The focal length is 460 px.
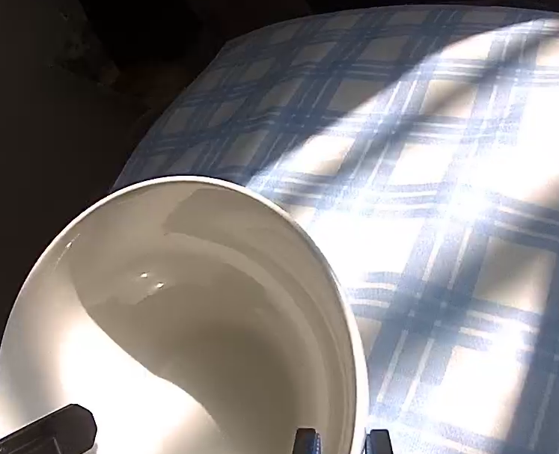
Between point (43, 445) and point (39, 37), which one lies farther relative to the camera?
point (39, 37)

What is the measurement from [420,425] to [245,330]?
0.077 meters

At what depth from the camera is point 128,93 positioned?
0.963 metres

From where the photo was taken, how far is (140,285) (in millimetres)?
181

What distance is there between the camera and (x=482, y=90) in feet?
0.746

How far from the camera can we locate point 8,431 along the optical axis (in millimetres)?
141

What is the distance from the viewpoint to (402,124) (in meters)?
0.237

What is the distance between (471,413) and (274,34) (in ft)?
1.170

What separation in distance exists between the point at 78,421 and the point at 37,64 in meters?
0.980

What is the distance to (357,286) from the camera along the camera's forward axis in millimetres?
189

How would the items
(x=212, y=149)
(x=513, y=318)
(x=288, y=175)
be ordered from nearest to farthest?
(x=513, y=318)
(x=288, y=175)
(x=212, y=149)

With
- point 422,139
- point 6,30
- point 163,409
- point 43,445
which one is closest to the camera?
point 43,445

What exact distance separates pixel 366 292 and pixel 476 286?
0.045 m

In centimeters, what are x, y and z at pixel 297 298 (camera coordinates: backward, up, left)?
(-15.7, -2.4, -0.6)

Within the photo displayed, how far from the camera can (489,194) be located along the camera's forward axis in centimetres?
18.8

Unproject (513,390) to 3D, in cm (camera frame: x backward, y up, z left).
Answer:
(-13.7, -5.4, -8.1)

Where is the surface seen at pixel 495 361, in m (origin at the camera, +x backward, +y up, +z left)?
(-0.146, -0.046, -0.077)

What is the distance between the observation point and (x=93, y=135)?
103.7 cm

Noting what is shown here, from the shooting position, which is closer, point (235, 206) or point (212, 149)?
point (235, 206)

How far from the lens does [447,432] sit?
139mm

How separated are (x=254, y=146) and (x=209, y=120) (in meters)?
0.090

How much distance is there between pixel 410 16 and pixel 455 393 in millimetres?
278

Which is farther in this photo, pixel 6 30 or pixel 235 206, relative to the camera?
pixel 6 30
